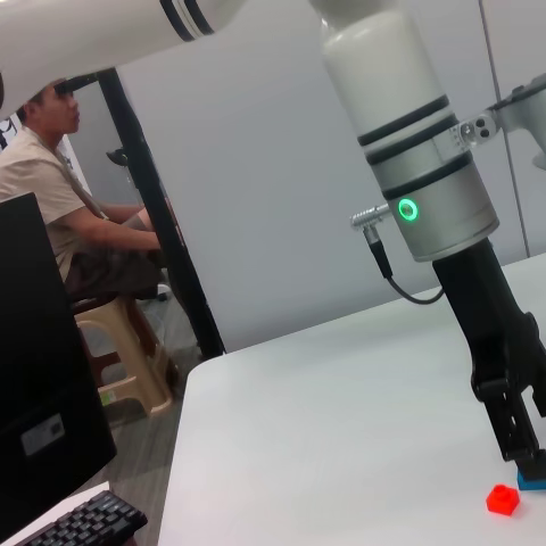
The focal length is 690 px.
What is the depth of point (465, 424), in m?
0.541
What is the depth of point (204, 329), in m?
1.233
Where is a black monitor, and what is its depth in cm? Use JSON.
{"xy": [57, 443], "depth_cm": 79.5}
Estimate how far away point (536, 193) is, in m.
0.819
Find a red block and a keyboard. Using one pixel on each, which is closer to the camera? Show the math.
Red block: at (504, 499), depth ≈ 43.7 cm
Keyboard: at (105, 522), depth ≈ 86.0 cm
Depths: 43.7 < 86.0
Answer: red block
